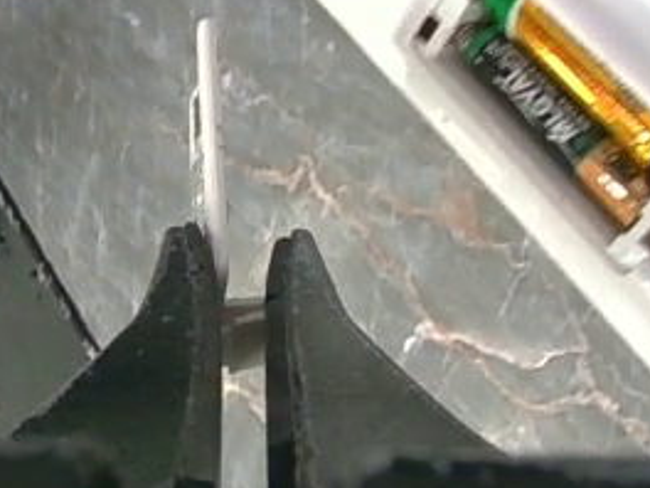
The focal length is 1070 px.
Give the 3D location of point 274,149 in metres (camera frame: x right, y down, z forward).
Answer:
(-0.012, -0.023, 0.255)

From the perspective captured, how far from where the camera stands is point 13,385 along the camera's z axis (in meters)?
0.37

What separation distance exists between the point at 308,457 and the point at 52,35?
0.27m

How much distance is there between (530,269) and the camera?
207mm

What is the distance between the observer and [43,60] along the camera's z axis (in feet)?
1.08

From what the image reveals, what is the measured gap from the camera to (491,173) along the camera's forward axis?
0.19 meters

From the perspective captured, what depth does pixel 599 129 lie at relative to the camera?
0.17 meters

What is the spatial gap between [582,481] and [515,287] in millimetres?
177

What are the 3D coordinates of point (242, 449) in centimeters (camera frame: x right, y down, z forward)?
(-0.6, 1.5, 8.3)

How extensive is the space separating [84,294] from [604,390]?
0.603 feet

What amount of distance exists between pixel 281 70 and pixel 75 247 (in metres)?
0.12

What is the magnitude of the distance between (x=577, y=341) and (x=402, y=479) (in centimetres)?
17.3

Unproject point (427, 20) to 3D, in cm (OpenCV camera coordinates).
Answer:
(1.8, -4.0, 18.7)

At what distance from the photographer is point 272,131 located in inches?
10.03

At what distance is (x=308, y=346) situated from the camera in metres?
0.10

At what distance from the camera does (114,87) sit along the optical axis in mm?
302

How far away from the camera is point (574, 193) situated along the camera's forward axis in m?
0.17
